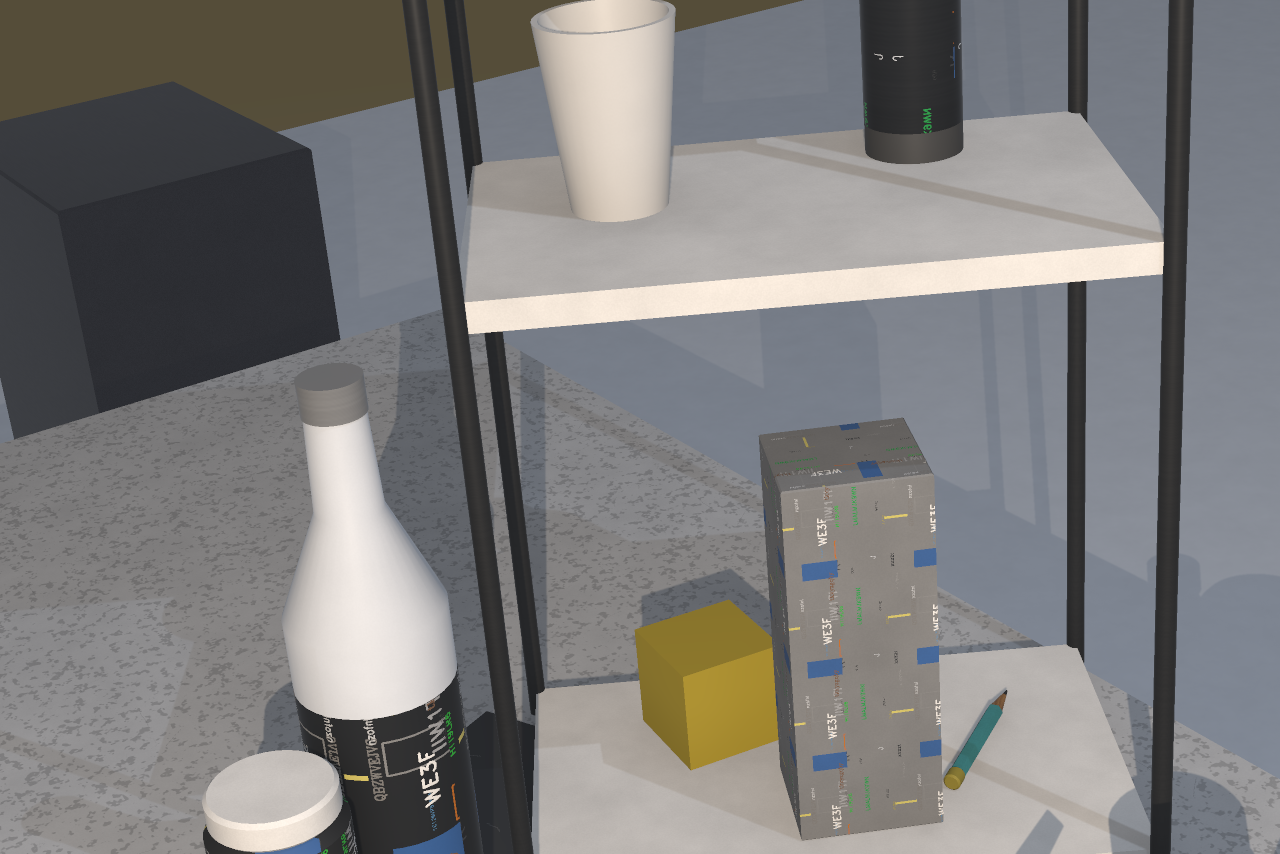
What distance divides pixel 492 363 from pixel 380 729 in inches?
9.71

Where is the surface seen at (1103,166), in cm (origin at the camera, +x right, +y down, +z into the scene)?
(21.8, -12.3, 100.4)

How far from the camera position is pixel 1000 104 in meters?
5.27

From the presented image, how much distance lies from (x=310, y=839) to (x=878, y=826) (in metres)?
0.30

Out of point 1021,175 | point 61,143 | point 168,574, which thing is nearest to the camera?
point 1021,175

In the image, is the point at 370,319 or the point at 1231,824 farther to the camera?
the point at 370,319

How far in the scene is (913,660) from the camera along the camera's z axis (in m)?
1.03

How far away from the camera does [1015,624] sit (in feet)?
9.92

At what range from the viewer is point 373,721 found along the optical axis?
37.56 inches

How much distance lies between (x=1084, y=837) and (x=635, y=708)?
0.27 meters

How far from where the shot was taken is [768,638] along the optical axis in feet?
3.73

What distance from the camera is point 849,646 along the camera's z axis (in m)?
1.03

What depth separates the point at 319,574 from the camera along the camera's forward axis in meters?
0.94

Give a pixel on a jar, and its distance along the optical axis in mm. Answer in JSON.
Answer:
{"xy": [278, 807], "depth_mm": 928}

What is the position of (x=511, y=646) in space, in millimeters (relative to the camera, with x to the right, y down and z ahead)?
(-78, 134, 1300)

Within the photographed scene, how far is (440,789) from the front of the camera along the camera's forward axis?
982 mm

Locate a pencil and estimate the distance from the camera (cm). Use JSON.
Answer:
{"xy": [974, 744], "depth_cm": 112.0}

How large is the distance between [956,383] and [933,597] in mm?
2804

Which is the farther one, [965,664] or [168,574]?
[168,574]
